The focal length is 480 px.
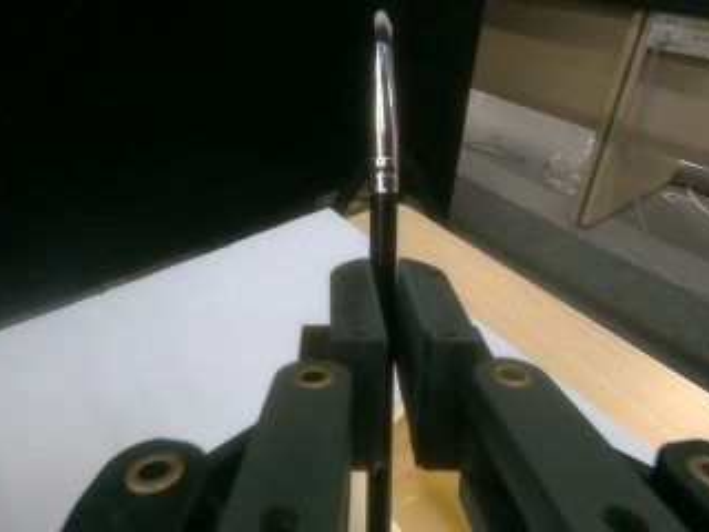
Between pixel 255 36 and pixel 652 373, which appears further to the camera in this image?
pixel 255 36

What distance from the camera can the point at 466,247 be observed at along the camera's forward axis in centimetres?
51.8

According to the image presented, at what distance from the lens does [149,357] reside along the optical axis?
0.367 m

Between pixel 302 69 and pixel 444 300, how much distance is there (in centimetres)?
103.1

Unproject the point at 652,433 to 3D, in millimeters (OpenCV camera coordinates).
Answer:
(207, 116, 340)

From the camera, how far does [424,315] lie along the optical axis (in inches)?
3.23

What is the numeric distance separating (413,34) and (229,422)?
3.508ft

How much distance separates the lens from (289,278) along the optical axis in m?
0.445

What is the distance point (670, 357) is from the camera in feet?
4.851

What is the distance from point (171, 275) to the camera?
1.459 feet

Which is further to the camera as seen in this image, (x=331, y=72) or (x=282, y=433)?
(x=331, y=72)

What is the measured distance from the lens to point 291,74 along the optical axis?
1007mm

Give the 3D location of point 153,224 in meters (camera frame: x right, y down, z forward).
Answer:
(-0.387, -0.079, 0.915)

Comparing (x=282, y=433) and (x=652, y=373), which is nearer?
(x=282, y=433)

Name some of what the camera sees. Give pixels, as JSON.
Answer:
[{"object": "brush", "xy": [379, 167]}]

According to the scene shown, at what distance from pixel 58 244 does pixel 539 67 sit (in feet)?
5.193

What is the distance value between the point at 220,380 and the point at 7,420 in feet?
0.474

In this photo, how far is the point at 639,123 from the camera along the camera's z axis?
1521 millimetres
